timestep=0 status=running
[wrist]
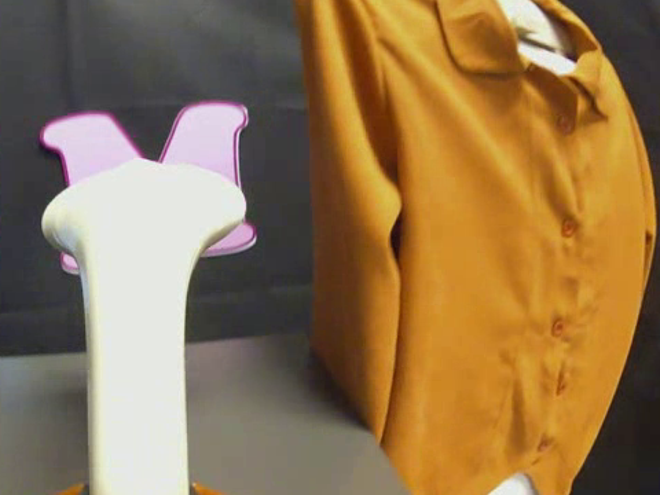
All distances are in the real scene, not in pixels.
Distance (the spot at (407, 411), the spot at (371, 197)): 178mm
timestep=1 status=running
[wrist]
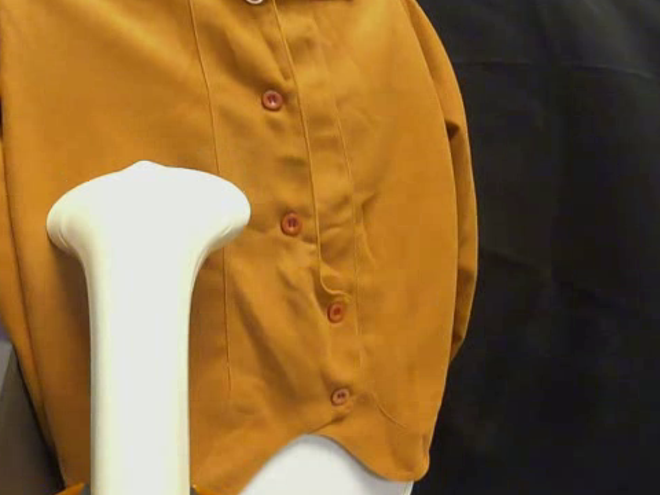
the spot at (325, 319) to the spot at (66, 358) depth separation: 114mm
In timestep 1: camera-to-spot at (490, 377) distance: 786mm
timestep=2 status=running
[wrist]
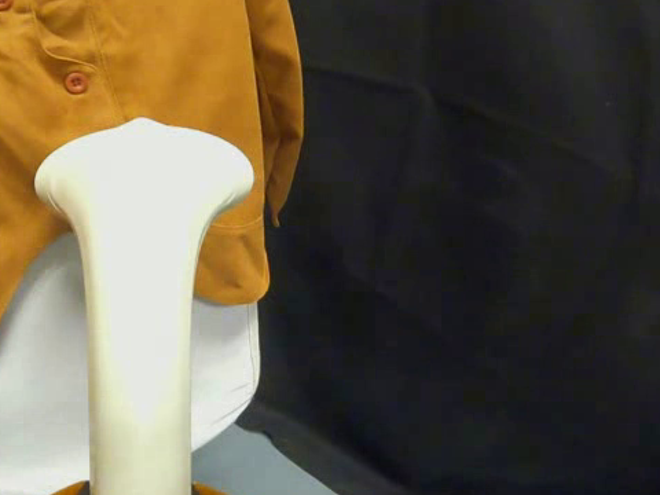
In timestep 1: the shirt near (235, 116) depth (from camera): 295mm
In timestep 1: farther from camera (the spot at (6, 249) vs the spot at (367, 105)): the spot at (367, 105)
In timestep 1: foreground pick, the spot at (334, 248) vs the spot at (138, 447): the spot at (138, 447)
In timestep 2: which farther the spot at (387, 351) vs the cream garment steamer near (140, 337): the spot at (387, 351)
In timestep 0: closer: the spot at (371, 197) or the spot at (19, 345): the spot at (371, 197)
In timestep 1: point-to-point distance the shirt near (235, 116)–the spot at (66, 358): 216mm
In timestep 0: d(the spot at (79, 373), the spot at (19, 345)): 444mm
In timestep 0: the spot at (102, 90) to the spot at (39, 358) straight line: 534mm
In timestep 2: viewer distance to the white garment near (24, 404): 271mm
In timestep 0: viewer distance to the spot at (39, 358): 381mm
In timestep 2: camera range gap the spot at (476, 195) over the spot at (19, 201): 399mm
